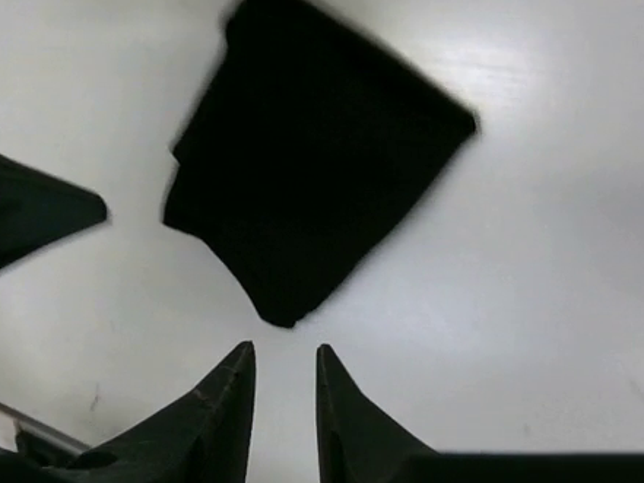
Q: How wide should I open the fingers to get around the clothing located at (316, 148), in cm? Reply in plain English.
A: Best guess: 15.6cm.
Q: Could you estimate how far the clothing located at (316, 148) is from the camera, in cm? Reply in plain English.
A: 36.4cm, roughly.
